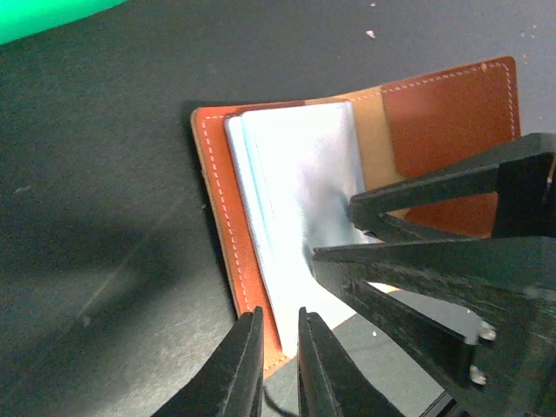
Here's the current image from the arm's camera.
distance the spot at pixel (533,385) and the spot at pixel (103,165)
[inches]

5.2 inches.

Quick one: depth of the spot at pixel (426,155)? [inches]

6.0 inches.

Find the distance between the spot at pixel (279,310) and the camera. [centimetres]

13.3 centimetres.

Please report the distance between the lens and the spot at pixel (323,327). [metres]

0.078 metres.

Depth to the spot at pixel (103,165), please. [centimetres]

10.4 centimetres.

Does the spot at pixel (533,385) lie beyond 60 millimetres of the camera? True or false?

True.

